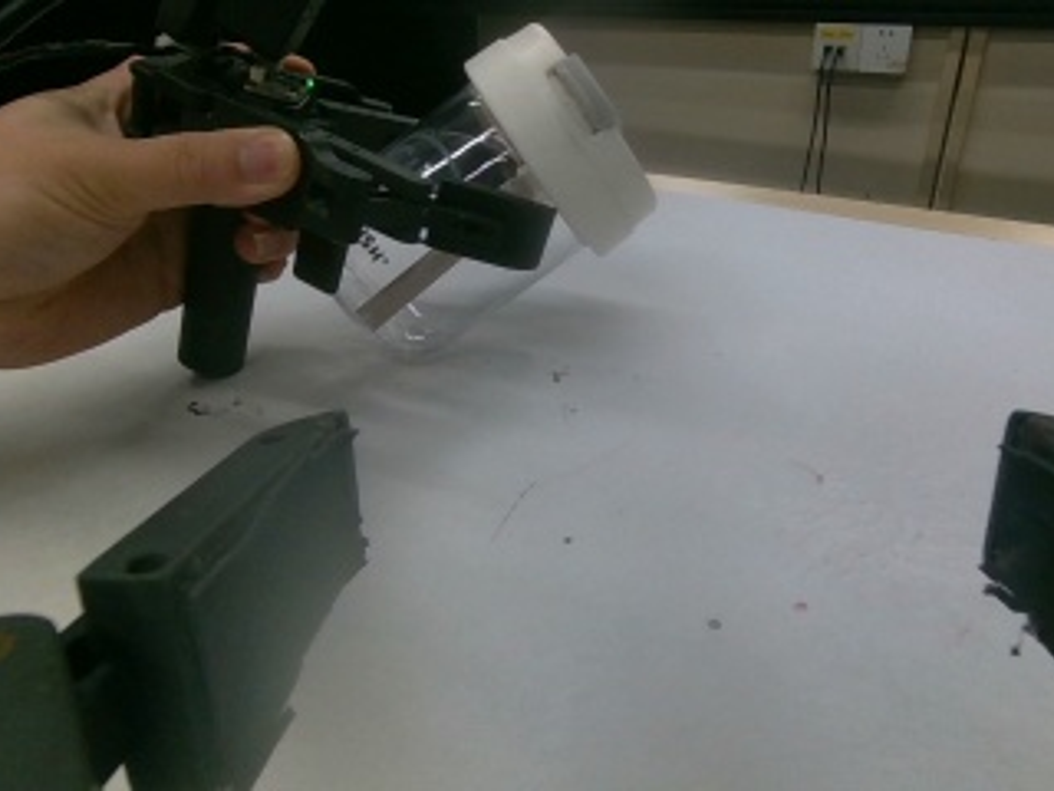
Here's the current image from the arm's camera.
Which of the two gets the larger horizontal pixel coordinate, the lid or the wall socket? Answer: The wall socket.
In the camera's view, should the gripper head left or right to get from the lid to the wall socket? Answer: Right.
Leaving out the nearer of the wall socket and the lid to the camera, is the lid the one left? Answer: No.
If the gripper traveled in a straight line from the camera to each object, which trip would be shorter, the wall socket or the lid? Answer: The lid.
